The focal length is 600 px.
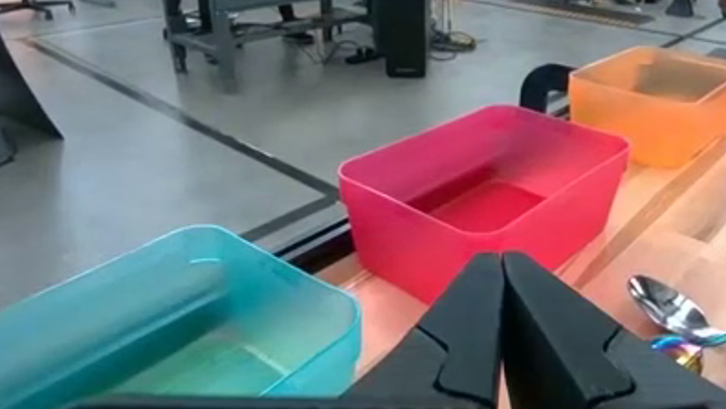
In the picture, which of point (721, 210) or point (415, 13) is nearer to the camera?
point (721, 210)

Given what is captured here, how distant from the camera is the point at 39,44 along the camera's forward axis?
4627mm

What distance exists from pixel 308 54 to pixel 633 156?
404.0cm

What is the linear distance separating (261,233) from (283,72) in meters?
2.059

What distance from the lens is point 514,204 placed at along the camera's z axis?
46.6 cm

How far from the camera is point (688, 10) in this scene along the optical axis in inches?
186.08

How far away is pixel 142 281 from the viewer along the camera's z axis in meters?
0.313

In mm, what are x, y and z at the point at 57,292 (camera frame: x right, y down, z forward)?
(-135, 39, 290)

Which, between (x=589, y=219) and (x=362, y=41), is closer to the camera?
(x=589, y=219)

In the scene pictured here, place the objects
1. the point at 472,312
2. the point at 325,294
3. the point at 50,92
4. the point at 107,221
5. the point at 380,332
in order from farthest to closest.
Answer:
the point at 50,92 → the point at 107,221 → the point at 380,332 → the point at 325,294 → the point at 472,312

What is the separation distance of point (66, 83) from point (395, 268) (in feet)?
13.099

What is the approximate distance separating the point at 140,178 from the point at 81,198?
0.786 feet

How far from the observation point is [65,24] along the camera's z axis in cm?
516.0

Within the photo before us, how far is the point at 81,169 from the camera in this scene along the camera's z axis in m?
2.750

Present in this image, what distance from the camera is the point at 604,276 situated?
0.375m

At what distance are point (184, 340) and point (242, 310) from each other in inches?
1.47

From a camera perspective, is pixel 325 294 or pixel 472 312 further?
pixel 325 294

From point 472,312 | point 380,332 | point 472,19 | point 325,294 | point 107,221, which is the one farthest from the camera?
point 472,19

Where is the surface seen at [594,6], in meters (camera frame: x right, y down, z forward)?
(2.170, -1.861, 5.246)

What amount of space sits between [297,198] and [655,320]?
2143mm

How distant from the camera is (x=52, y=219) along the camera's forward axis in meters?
2.375

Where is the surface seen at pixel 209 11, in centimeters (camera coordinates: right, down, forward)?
(-87.1, -111.5, 353.7)

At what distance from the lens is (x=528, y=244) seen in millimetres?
339
